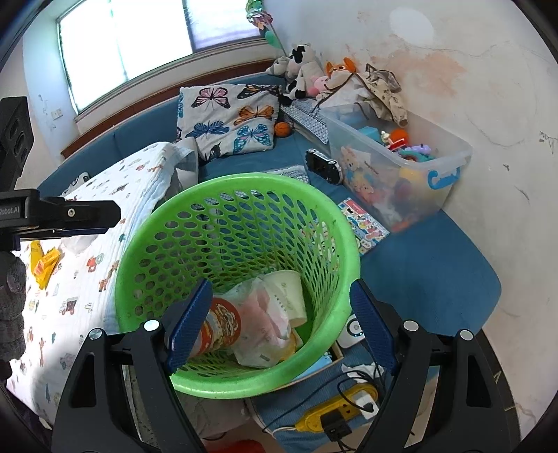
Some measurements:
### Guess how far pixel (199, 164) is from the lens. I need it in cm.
Looks like 103.6 cm.

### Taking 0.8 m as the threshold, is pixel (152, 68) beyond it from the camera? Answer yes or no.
yes

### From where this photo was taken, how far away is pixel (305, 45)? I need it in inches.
Roughly 33.5 in from the viewpoint.

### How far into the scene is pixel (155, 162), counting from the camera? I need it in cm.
It's 41.8 cm away.

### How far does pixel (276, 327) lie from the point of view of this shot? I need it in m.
I'd say 0.275 m.

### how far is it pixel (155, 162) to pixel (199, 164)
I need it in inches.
Roughly 25.8 in in a straight line.

